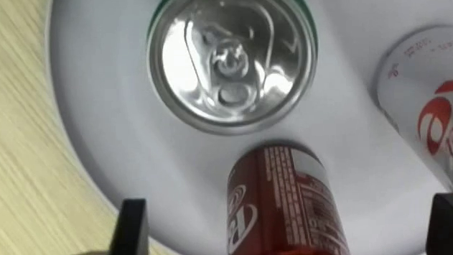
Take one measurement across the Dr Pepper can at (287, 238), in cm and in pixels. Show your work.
Physical size ≈ 5.1 cm
Edges: (227, 242), (344, 235)
Apparent size = sqrt((344 - 227)^2 + (242 - 235)^2) = 117 px
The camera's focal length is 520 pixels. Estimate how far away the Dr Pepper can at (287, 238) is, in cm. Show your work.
Depth = focal length * physical size / apparent size = 520 * 5.1 / 117 = 22.7 cm
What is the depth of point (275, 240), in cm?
21.9
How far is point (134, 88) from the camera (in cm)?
28.5
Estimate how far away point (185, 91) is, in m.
0.18
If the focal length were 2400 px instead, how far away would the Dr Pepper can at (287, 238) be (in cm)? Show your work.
Depth = focal length * physical size / apparent size = 2400 * 5.1 / 117 = 104.6 cm
